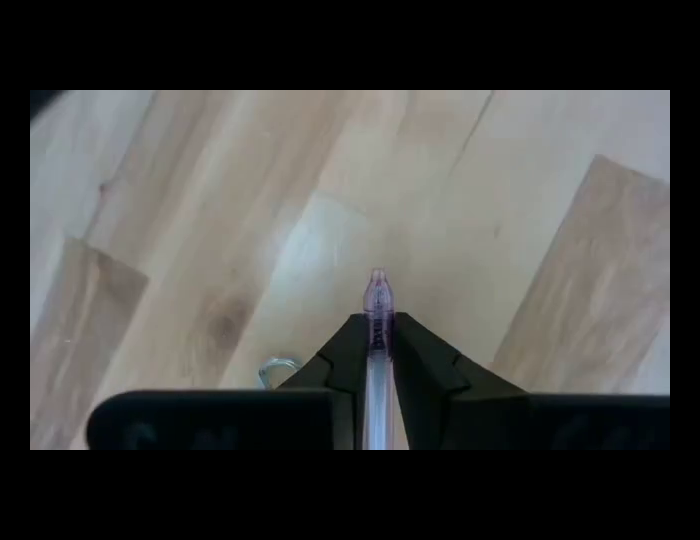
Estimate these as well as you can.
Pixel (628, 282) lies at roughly 4.5 inches from the camera.
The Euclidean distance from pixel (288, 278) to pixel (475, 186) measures 3.0 inches.
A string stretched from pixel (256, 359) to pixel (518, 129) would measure 5.1 inches.
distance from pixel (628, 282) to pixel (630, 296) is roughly 0.2 inches
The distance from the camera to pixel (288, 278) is 4.8 inches.
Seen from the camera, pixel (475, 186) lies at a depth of 4.7 inches.
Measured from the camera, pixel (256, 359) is 4.9 inches away.
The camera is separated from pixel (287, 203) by 4.9 inches.
